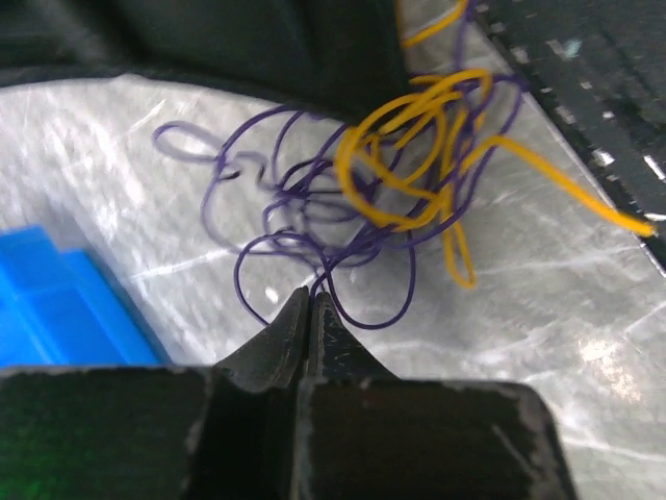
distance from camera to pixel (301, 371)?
81 millimetres
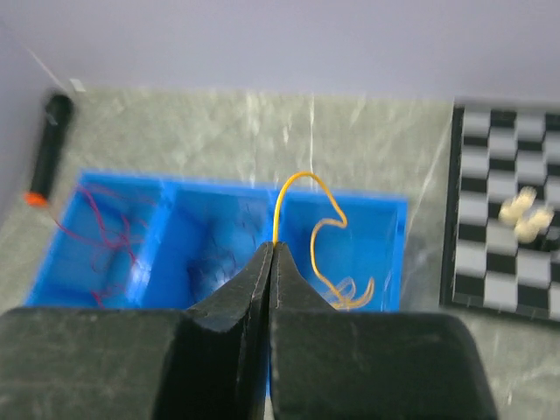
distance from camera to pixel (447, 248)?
453 millimetres
